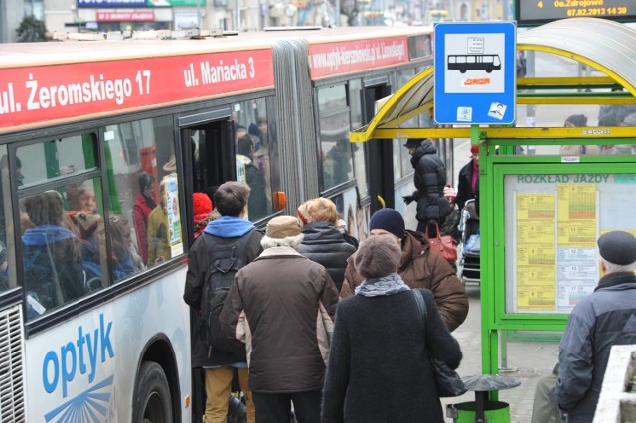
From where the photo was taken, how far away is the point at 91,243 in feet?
34.3

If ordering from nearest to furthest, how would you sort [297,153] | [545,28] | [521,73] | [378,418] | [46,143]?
[378,418], [46,143], [545,28], [297,153], [521,73]

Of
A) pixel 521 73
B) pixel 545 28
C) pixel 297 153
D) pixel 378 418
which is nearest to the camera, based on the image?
pixel 378 418

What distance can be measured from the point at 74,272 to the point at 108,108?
1189mm

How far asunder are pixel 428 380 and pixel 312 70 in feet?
32.9

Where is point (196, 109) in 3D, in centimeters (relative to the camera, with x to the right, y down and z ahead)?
(-80, -67, 1329)

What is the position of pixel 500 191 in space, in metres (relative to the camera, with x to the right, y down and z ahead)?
(0.94, -0.11, 10.50)

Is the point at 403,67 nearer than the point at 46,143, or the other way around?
the point at 46,143

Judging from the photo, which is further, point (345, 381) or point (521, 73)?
point (521, 73)

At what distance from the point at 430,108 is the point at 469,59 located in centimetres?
399

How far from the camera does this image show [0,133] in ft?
28.9

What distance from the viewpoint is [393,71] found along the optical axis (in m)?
23.1

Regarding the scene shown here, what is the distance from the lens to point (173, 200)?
12548mm

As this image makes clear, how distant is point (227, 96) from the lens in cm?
1441

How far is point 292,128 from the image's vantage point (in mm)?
17109

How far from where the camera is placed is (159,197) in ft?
40.1

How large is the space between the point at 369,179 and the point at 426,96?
26.5ft

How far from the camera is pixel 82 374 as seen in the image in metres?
9.92

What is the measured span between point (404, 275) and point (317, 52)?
877 centimetres

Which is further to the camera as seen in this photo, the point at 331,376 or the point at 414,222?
the point at 414,222

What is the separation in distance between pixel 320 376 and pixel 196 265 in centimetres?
152

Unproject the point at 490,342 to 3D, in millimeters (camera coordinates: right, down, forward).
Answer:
(919, 696, 10823)

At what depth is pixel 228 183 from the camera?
11179mm
